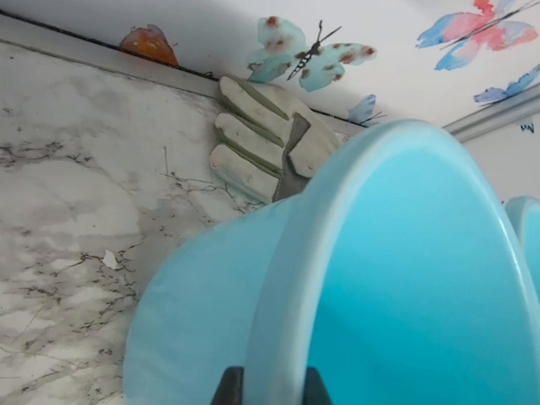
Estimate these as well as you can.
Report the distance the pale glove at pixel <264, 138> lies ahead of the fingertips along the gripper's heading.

about 0.286 m

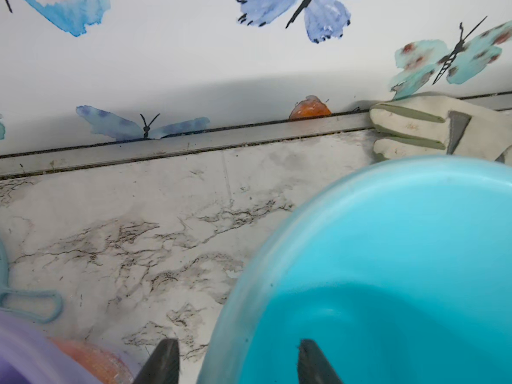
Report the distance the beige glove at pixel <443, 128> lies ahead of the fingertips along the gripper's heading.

about 0.280 m

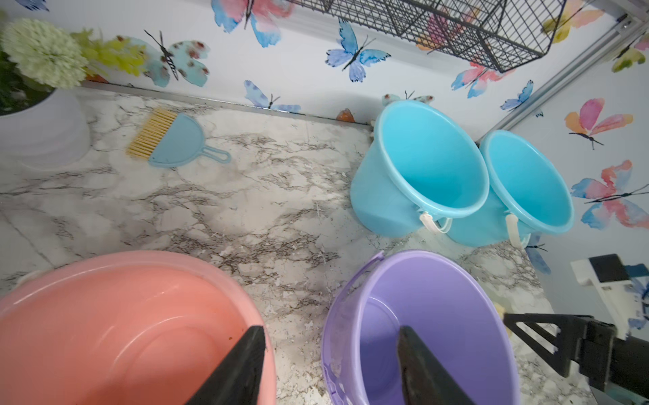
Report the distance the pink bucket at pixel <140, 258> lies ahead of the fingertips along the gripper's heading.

about 0.082 m

